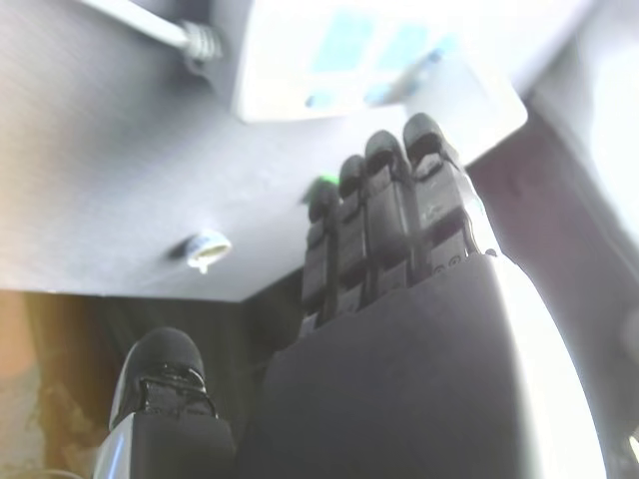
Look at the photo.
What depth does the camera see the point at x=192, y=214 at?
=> 0.284 meters.
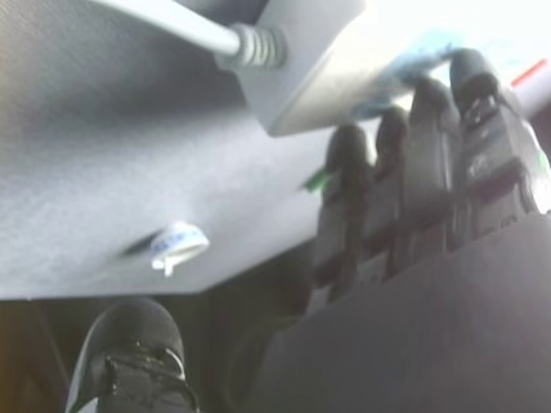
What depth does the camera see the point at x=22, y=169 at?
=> 0.173 meters.
